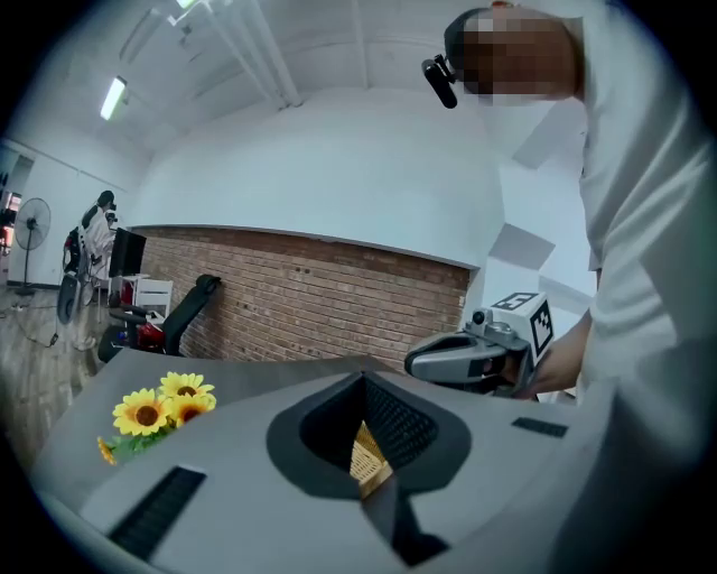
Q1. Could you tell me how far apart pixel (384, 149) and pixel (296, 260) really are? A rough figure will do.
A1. 100 cm

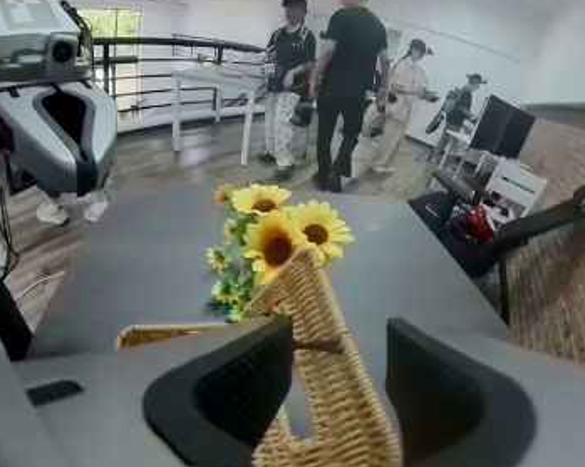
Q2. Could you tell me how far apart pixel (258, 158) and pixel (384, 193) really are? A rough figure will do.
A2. 143 cm

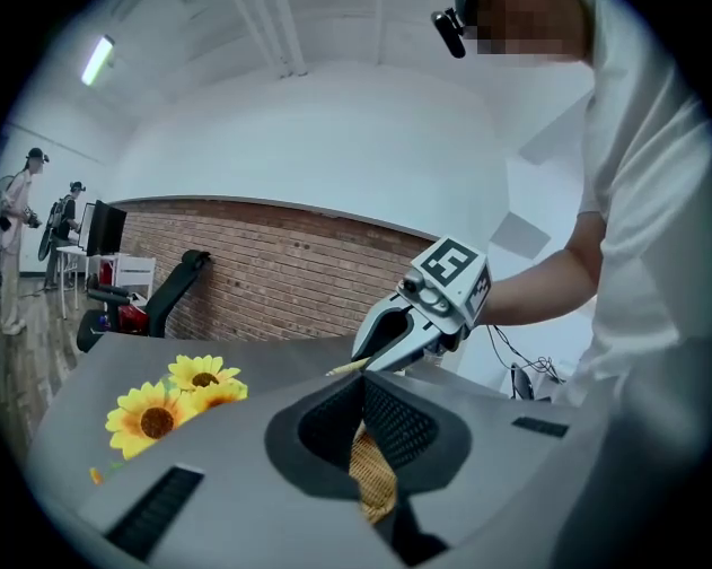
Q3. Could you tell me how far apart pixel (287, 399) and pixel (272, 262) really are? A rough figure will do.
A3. 116 cm

